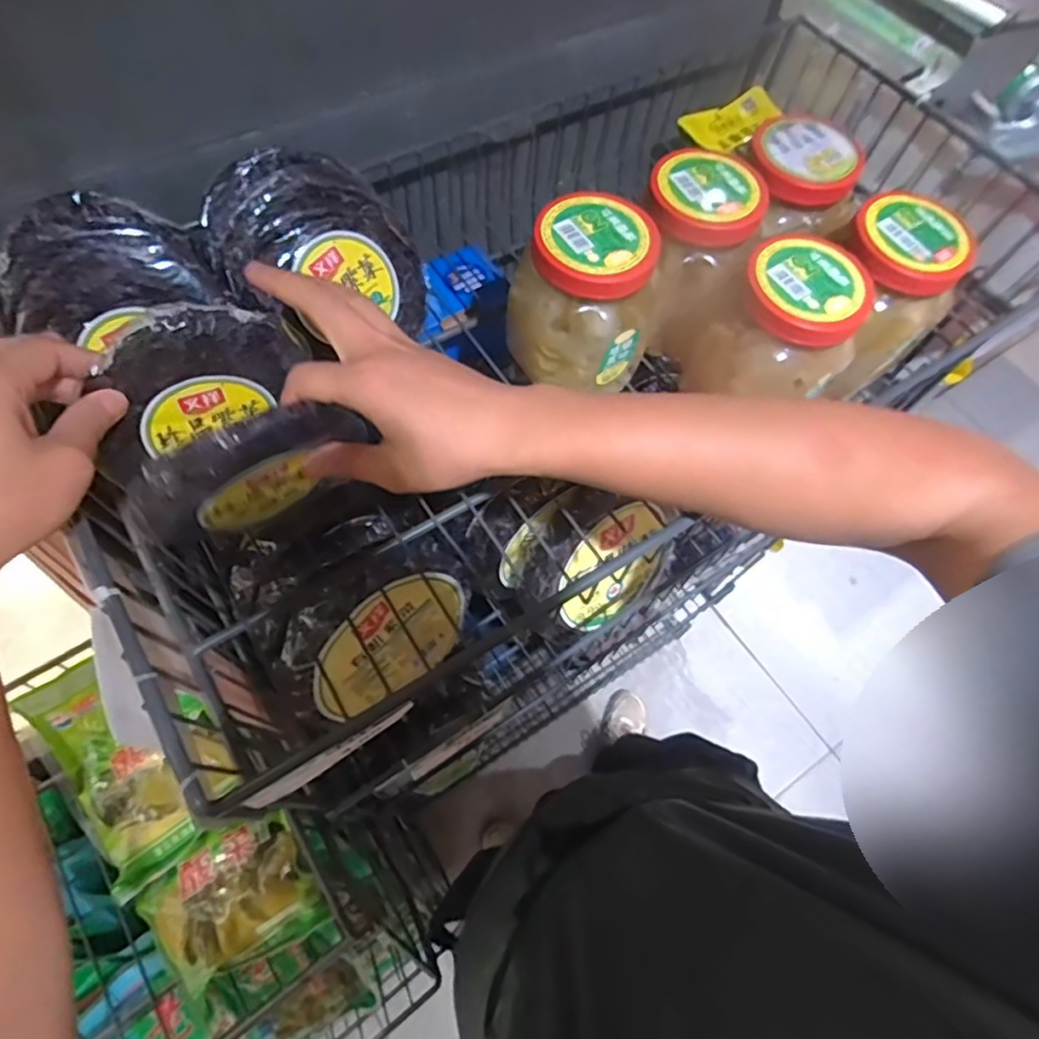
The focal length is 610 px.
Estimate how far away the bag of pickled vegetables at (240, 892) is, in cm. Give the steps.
Edges: (156, 940), (300, 846)
Actual size: about 15.0 cm
Size in the image = sqrt((300 - 156)^2 + (940 - 846)^2) = 172 px
Distance from the camera = focal length * actual size / size in the image = 610 * 15.0 / 172 = 53.2 cm
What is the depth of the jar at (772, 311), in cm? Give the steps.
Edges: (680, 388), (867, 273)
Actual size: about 16.9 cm
Size in the image = sqrt((867 - 680)^2 + (388 - 273)^2) = 220 px
Distance from the camera = focal length * actual size / size in the image = 610 * 16.9 / 220 = 46.9 cm
